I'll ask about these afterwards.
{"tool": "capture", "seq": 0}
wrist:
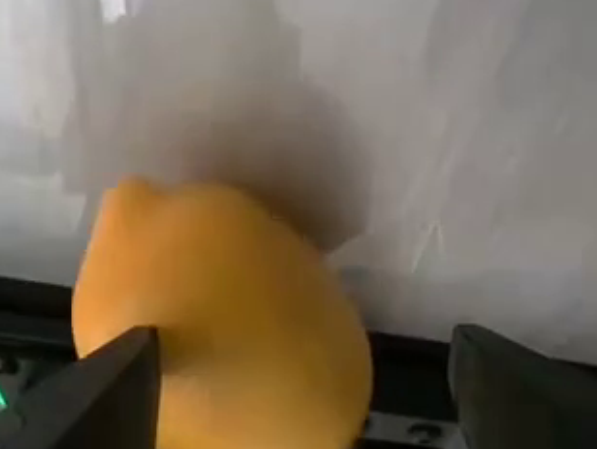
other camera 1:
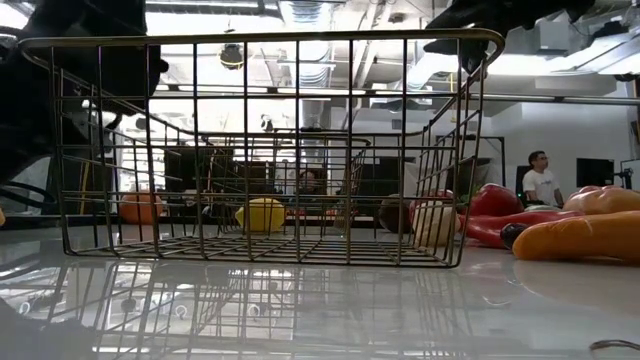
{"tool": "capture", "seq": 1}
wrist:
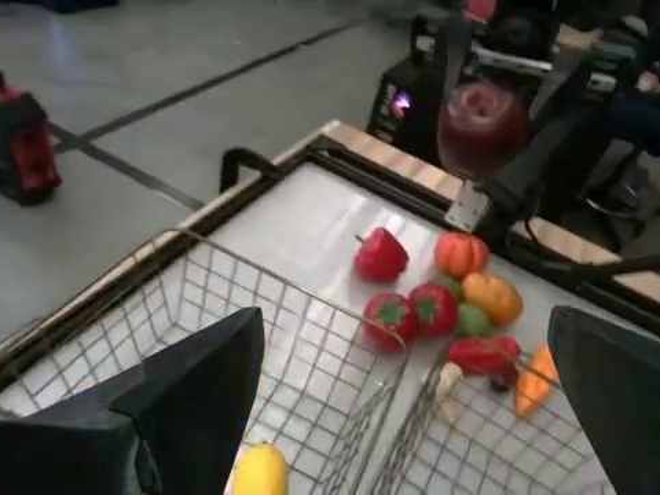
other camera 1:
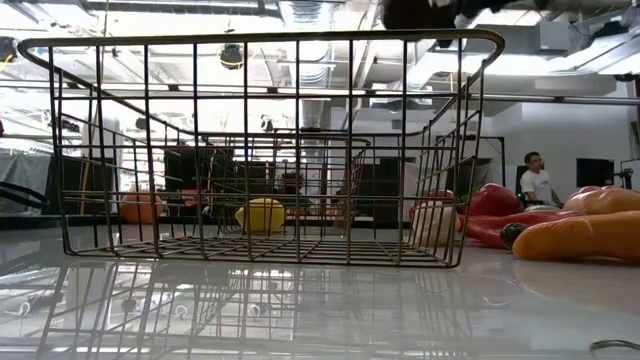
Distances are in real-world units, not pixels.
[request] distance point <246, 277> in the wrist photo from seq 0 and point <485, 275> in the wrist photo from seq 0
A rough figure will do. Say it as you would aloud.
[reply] Eight centimetres
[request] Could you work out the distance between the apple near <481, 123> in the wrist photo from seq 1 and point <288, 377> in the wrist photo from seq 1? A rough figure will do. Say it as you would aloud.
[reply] Thirty-five centimetres
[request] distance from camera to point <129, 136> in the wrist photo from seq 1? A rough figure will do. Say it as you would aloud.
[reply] Two hundred twenty-two centimetres
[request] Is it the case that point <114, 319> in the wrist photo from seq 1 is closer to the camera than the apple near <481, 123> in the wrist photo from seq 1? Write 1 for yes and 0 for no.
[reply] 0
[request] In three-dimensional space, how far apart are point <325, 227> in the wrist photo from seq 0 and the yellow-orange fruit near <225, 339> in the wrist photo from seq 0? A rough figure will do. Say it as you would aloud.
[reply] Five centimetres
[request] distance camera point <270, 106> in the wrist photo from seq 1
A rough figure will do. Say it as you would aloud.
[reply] Two hundred seventy-six centimetres
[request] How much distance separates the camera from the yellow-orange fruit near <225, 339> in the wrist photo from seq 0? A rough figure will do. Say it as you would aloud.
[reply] Eleven centimetres
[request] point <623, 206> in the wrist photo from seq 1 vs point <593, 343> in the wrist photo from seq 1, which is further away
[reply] Point <623, 206> in the wrist photo from seq 1
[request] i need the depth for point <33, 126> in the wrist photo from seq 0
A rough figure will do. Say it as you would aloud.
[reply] Thirteen centimetres
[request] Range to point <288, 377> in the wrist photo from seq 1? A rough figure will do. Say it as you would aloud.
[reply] Fifty-two centimetres
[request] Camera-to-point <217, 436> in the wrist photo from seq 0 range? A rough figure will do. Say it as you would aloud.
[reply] Twelve centimetres
